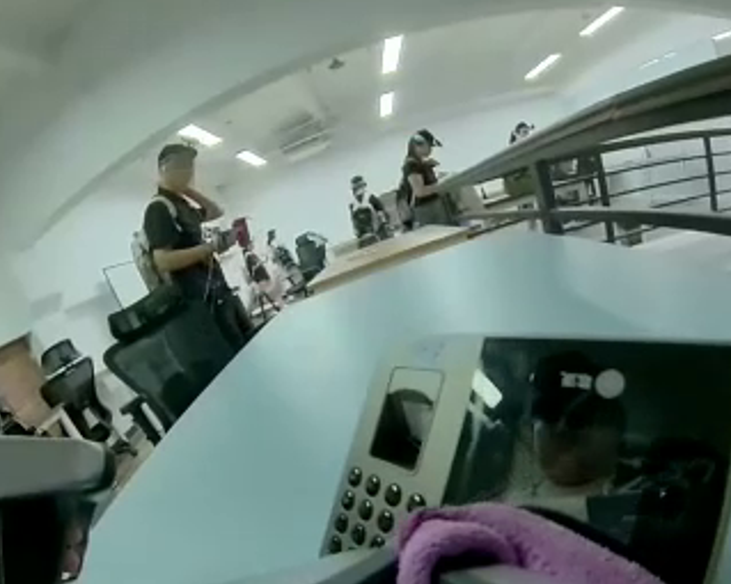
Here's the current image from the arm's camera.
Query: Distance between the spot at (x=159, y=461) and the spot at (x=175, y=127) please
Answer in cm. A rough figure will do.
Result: 282 cm
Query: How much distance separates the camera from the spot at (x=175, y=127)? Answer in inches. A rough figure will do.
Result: 98 in
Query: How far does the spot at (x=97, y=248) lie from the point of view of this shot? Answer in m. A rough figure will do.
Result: 3.84 m
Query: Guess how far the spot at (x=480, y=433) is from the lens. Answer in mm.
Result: 110 mm
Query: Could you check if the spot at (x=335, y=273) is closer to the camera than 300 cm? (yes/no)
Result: yes
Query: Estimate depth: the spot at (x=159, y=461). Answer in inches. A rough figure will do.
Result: 15 in
